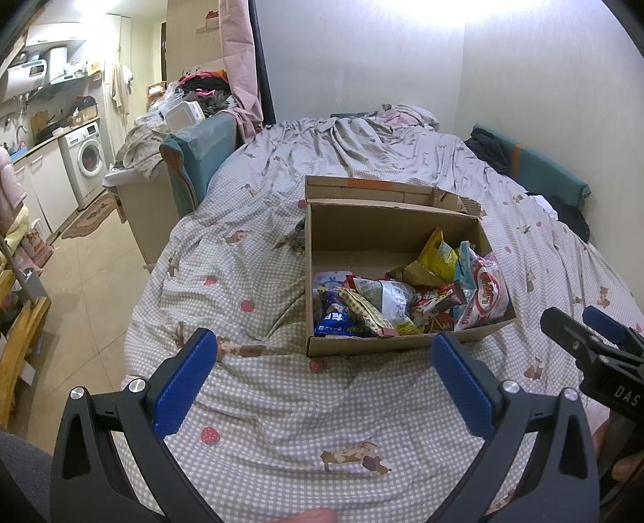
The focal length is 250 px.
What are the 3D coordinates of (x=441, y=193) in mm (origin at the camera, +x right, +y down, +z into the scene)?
(254, -144, 480)

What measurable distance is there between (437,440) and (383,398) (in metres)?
0.089

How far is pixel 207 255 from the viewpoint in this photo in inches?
17.55

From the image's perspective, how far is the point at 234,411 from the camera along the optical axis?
23.4cm

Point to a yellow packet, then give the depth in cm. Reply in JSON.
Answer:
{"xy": [438, 252], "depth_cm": 36.3}

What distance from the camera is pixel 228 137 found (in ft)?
2.373

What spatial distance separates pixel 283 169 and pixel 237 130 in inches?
12.03

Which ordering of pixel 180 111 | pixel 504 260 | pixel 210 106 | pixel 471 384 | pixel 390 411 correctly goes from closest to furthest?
pixel 471 384 < pixel 390 411 < pixel 504 260 < pixel 180 111 < pixel 210 106

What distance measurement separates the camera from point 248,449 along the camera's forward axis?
0.206 meters

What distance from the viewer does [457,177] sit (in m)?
0.825

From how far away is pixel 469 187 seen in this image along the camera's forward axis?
74.4cm

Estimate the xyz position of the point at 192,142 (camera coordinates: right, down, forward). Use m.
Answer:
(-0.275, -0.254, 0.445)

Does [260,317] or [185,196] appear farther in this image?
[185,196]

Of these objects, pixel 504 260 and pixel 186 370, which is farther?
pixel 504 260

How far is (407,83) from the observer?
4.425ft

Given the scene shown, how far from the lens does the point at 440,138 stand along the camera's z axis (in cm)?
114.6

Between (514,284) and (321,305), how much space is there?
399 millimetres

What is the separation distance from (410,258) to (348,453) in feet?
1.056

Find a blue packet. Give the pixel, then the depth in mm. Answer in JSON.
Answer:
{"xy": [334, 319], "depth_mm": 255}
